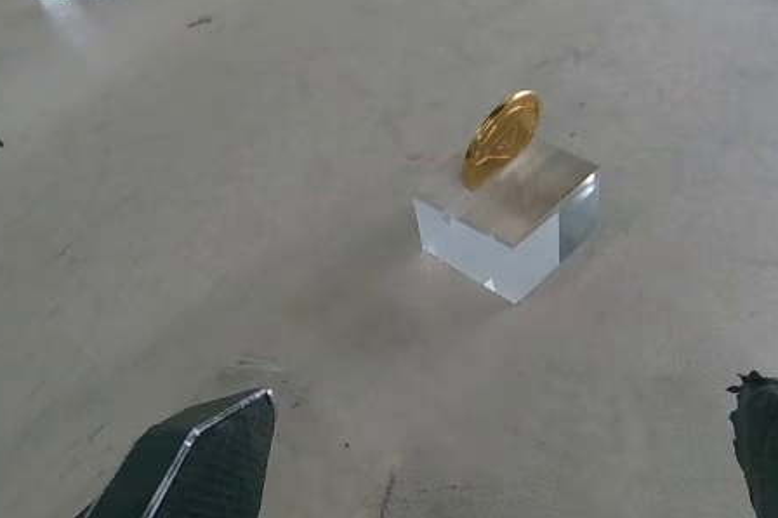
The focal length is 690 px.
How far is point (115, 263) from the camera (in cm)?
15.9
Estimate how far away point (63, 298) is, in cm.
15.5
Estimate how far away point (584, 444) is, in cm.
11.9
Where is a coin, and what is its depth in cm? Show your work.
Position in the image: (501, 139)
Edge pixels: (482, 121), (518, 157)
Size in the image = sqrt((518 - 482)**2 + (157 - 121)**2) = 51 px
Actual size ~ 1.1 cm
Depth = focal length * actual size / size in the image = 690 * 1.1 / 51 = 14.9 cm
